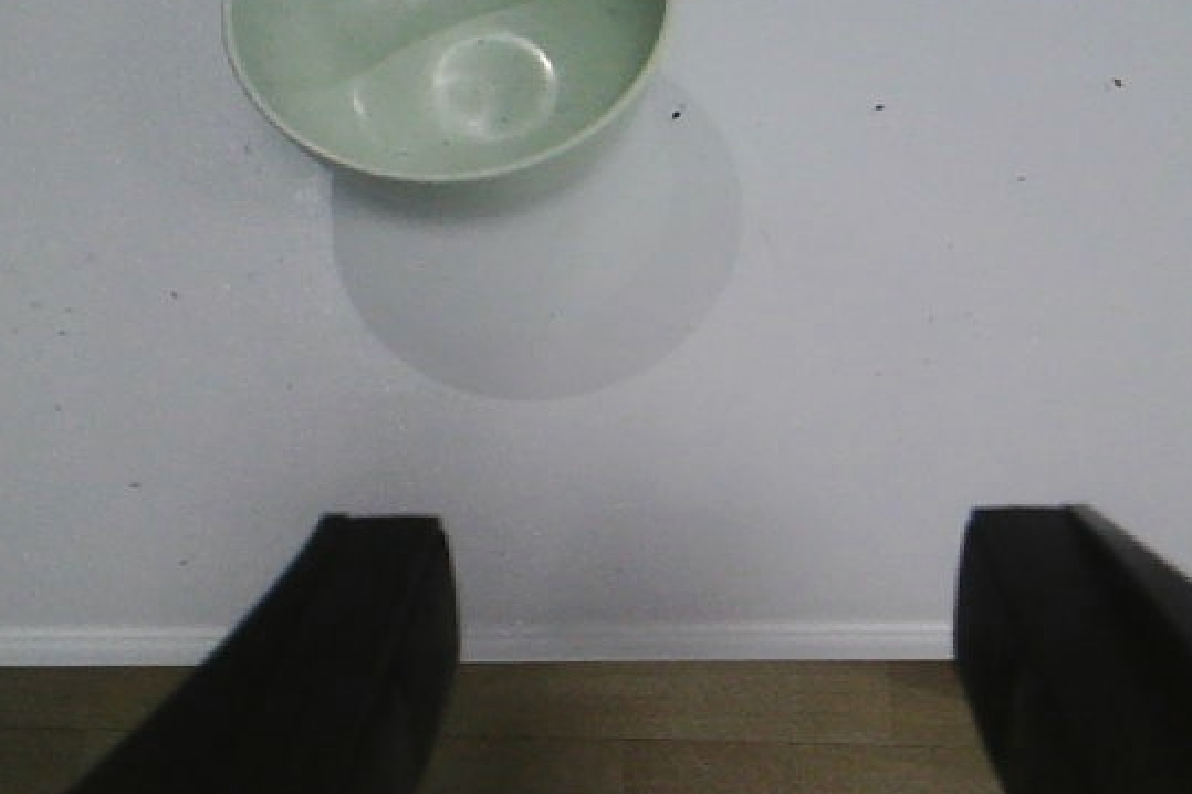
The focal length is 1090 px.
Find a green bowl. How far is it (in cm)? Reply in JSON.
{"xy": [447, 1], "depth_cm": 40.4}
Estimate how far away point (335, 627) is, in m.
0.092
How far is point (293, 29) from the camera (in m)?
0.367
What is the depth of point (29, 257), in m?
0.353
